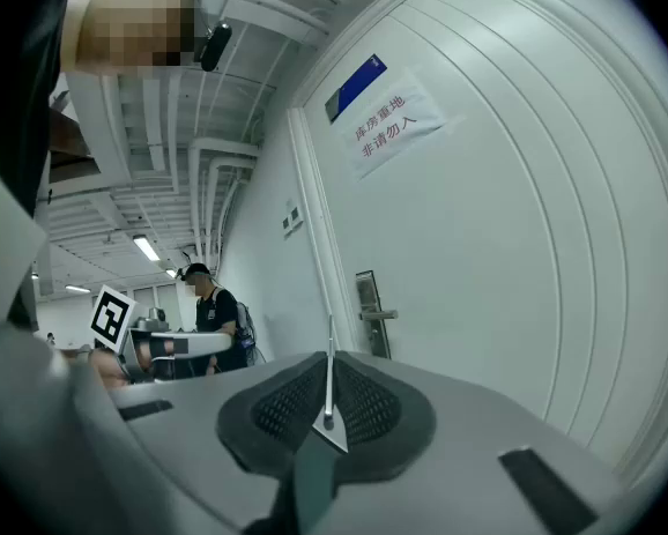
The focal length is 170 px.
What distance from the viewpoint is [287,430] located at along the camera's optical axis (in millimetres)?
59

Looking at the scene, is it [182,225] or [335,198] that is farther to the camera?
[182,225]

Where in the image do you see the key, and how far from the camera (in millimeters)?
(329, 377), 94 millimeters

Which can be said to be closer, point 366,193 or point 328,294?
point 366,193

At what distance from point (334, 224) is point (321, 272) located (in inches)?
7.52

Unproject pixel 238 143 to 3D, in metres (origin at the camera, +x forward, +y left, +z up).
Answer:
(1.046, 0.703, 0.916)

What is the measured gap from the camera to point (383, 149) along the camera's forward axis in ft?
1.448

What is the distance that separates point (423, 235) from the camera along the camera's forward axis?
1.321 feet

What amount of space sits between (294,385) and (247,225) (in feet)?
5.529

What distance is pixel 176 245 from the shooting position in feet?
8.348

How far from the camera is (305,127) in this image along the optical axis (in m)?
0.701

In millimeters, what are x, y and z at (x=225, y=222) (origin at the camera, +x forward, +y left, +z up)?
(2211, 1524, 642)

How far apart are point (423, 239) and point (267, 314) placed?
4.296ft

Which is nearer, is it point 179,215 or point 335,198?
point 335,198

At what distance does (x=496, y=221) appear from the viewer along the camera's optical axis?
0.274m

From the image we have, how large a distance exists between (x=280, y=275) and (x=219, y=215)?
63.31 inches

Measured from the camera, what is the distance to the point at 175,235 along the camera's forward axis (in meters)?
2.199

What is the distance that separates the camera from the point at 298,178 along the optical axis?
30.66 inches
